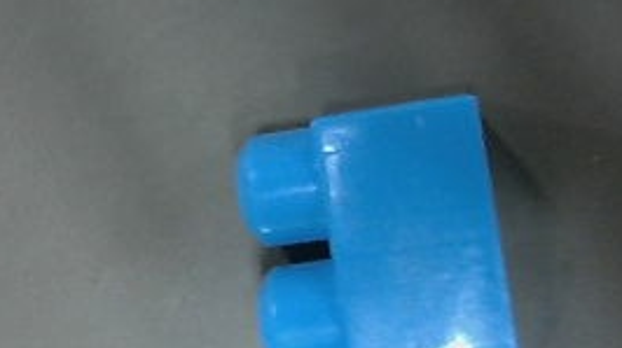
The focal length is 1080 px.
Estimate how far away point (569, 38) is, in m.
0.263
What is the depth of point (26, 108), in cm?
27.1
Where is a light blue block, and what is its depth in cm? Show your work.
Position in the image: (410, 328)
Edge pixels: (264, 343), (511, 304)
Apparent span = √((511 − 264)² + (343 − 304)²) = 250 px
True span ≈ 5.7 cm
Distance = focal length × true span / apparent span = 1080 × 5.7 / 250 = 24.6 cm
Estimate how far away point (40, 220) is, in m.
0.271
